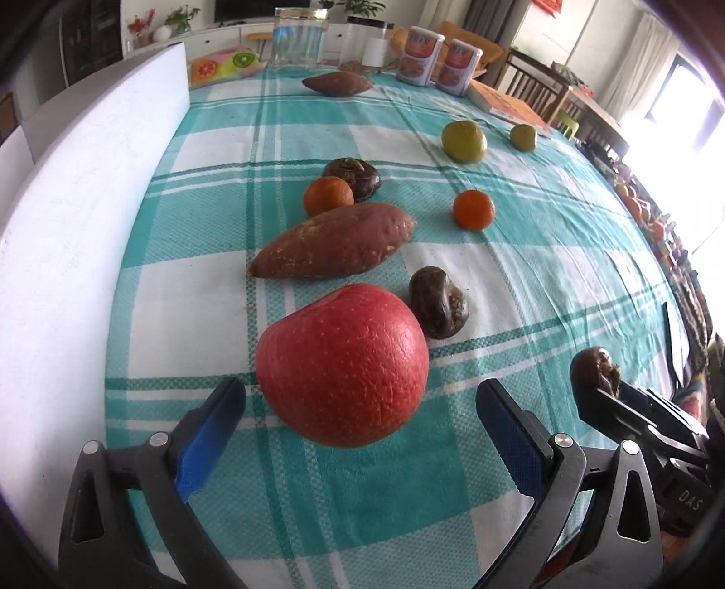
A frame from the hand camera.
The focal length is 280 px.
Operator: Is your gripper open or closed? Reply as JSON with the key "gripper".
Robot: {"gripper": "open"}
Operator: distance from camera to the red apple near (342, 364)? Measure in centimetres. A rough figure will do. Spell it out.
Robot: Eight centimetres
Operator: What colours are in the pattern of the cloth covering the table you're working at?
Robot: Teal green and white
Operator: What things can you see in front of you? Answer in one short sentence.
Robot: I can see a large round red fruit, reddish-brown tubers, small orange and yellow-green fruits, dark brown nut-like objects, jars and cans on a cloth-covered table.
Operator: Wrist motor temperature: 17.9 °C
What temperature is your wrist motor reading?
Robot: 17.9 °C
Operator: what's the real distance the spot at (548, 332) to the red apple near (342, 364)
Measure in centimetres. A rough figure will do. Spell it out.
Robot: Eighteen centimetres
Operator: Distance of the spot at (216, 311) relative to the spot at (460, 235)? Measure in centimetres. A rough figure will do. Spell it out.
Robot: Eighteen centimetres
